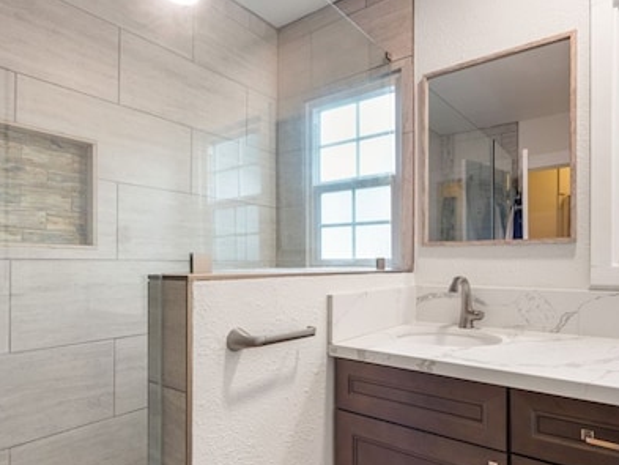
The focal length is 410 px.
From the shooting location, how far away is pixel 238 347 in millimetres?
988

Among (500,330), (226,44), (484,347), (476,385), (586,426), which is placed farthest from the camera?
(226,44)

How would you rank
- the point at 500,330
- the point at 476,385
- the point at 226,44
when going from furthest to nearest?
the point at 226,44 > the point at 500,330 > the point at 476,385

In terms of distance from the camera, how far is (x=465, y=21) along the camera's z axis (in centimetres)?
168

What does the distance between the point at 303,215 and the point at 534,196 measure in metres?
0.93

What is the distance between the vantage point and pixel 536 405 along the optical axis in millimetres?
862

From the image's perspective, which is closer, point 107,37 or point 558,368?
point 558,368

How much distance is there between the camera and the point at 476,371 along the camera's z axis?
3.10 feet

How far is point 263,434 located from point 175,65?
53.2 inches

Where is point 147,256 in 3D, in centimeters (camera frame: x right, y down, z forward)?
(-56, 9, 155)

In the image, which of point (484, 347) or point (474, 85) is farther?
point (474, 85)

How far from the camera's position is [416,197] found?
5.82 ft

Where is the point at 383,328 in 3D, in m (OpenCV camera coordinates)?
(0.29, 0.37, 1.50)

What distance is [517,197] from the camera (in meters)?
1.48

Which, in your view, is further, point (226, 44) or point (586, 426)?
point (226, 44)

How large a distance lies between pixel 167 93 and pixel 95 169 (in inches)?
15.1

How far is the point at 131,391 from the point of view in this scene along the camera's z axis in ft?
4.79

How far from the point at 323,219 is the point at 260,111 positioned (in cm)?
54

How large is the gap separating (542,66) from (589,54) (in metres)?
0.16

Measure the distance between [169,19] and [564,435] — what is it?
1813mm

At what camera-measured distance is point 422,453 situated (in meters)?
1.04

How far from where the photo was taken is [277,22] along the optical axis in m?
1.89

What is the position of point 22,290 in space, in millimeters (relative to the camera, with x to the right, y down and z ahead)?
(-892, 193, 1428)
